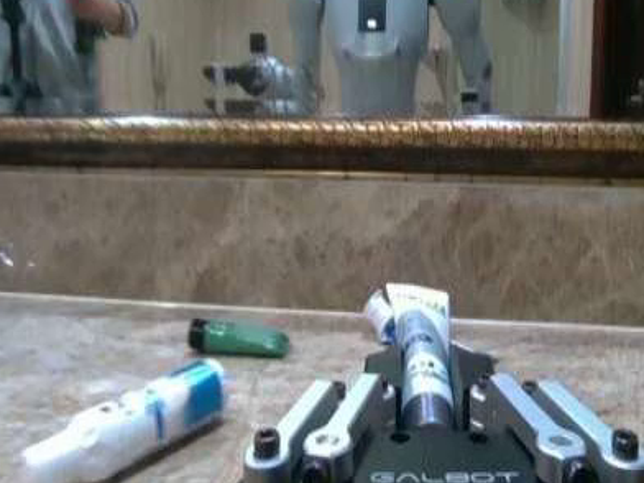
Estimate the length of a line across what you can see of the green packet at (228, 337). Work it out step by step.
Real span ≈ 9.9 cm
Opposite edges: (189, 335), (288, 341)
Apparent span = √((288 − 189)² + (341 − 335)²) = 99 px
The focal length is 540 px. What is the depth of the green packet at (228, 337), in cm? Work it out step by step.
Distance = focal length × real span ÷ apparent span = 540 × 9.9 ÷ 99 = 54.0 cm
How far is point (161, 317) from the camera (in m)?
0.633
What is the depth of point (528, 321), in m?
0.619
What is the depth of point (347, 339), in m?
0.582
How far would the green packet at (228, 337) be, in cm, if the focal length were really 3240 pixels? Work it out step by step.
Distance = focal length × real span ÷ apparent span = 3240 × 9.9 ÷ 99 = 324.0 cm
